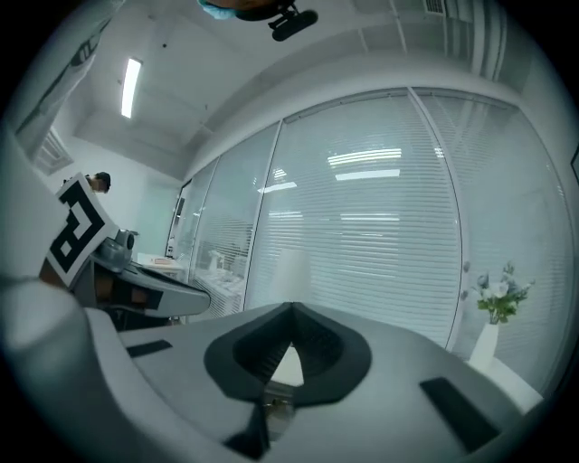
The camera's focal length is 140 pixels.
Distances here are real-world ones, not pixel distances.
The distance separating the spot at (322, 199) and the spot at (390, 277) is roughly 49.3 centimeters.
The distance separating the spot at (318, 185) and the spot at (263, 124) is roughly 113.4 centimeters.
The distance separating the spot at (320, 211) and the spot at (230, 248) is roughly 79.1 centimeters.
